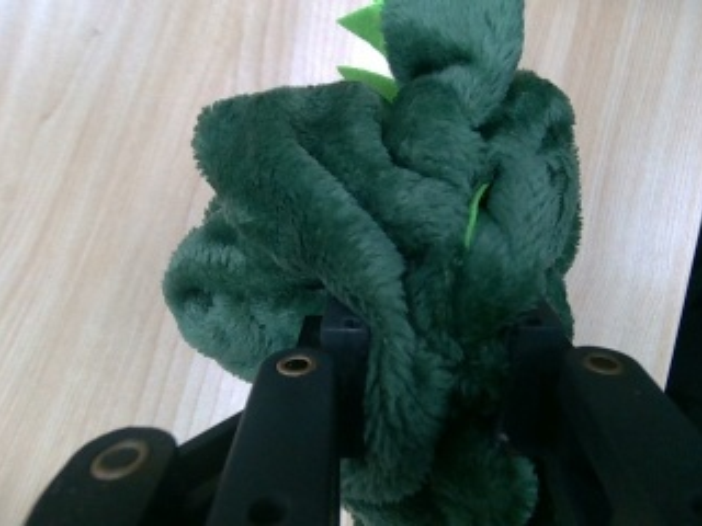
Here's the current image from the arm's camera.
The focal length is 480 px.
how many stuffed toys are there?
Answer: Just one.
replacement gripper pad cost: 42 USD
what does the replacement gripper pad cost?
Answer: The replacement gripper pad costs 42 USD.
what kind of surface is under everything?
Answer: It's a light wood-grain surface, like a desk or tabletop.
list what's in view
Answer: A dark green fuzzy plush with bright green spikes, black gripper fingers and a light wood-grain surface.
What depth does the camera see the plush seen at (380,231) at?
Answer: approx. 7.7 centimetres
